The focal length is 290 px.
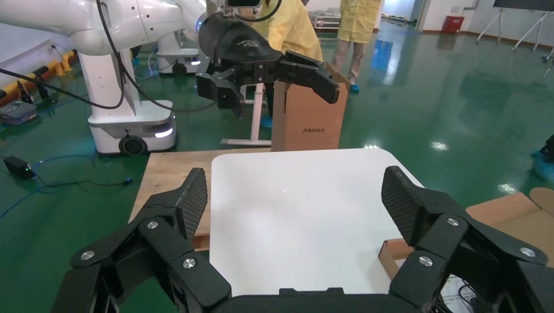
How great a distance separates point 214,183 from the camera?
0.77 m

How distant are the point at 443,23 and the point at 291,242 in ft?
21.85

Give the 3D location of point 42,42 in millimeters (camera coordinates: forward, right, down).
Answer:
(3081, -2583, -1280)

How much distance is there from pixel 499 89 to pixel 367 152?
3.42 metres

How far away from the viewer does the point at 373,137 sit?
95.76 inches

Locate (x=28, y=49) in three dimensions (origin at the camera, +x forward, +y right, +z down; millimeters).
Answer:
(2900, -2571, -1137)

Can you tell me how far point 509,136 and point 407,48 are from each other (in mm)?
2926

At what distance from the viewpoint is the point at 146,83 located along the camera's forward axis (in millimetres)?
3498

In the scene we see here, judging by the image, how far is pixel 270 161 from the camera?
0.85 m

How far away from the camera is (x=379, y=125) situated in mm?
2619

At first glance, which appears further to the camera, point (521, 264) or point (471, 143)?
point (471, 143)

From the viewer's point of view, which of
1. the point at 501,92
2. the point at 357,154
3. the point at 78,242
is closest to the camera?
the point at 357,154

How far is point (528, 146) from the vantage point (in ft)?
7.54

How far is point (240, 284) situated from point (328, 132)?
35.40 inches

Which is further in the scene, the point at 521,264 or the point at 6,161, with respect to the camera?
the point at 6,161

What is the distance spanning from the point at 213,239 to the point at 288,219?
0.17m

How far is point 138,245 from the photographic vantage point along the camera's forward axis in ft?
0.32

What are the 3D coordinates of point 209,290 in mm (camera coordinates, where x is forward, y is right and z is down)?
(72, -18, 33)

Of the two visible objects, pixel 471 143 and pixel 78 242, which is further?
pixel 471 143

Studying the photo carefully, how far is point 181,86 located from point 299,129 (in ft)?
8.49

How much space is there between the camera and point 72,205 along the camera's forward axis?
164.2 cm

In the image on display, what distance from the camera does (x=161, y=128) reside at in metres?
2.12

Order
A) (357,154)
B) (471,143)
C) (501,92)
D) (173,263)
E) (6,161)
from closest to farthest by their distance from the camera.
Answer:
(173,263), (357,154), (6,161), (471,143), (501,92)
